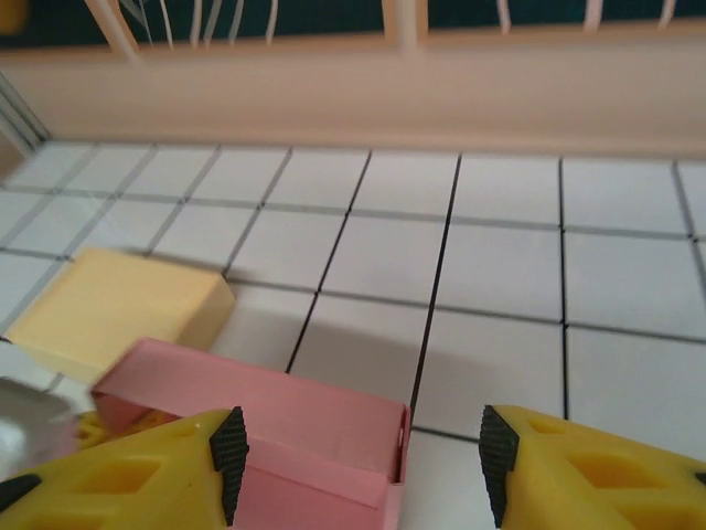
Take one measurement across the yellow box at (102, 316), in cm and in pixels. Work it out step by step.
True span ~ 16.0 cm
Endpoints: (35, 302), (213, 340)
Span in the image = sqrt((213 - 35)**2 + (340 - 302)**2) = 182 px
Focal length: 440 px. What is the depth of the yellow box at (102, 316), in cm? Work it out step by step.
Depth = focal length * true span / span in the image = 440 * 16.0 / 182 = 38.7 cm
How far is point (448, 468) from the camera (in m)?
0.277
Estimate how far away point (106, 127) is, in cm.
64.2
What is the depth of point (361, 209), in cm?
44.2
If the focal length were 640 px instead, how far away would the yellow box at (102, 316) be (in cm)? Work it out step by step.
Depth = focal length * true span / span in the image = 640 * 16.0 / 182 = 56.3 cm
